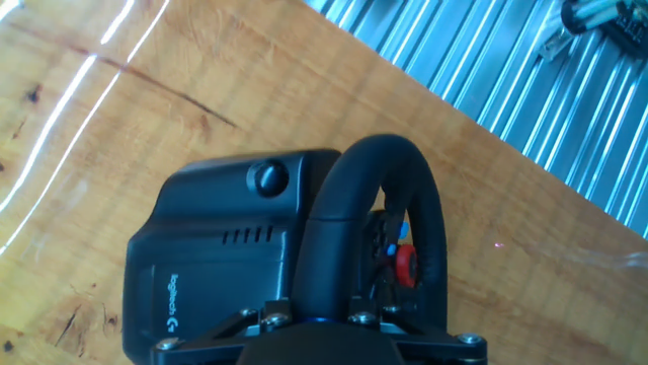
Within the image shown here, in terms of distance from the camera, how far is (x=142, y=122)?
475mm

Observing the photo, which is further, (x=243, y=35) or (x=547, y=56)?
(x=547, y=56)

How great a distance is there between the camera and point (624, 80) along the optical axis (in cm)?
68.1

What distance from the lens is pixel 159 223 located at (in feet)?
1.288

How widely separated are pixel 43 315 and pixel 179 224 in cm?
18.4

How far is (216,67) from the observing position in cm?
50.1

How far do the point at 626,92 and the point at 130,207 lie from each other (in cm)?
69.6

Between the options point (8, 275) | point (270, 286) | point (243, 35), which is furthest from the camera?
point (243, 35)

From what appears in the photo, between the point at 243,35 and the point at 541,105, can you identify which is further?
the point at 541,105

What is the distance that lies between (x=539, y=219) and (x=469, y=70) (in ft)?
0.719

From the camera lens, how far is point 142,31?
48.0 cm

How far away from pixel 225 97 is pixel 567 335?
0.539m

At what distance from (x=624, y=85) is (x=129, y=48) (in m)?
0.677

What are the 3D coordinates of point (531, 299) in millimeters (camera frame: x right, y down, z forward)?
(268, 158, 603)

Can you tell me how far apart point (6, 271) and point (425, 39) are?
0.526m

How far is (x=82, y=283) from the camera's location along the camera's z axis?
0.450m

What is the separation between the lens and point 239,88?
50.6 cm

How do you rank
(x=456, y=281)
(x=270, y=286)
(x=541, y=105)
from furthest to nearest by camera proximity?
(x=541, y=105) > (x=456, y=281) > (x=270, y=286)

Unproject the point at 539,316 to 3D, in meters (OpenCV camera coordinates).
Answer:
(0.279, 0.181, 0.605)

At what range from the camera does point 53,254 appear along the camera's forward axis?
0.444 meters

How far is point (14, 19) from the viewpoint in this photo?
446 millimetres

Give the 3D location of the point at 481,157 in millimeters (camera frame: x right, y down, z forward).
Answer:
(200, -27, 593)

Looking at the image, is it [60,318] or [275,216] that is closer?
[275,216]
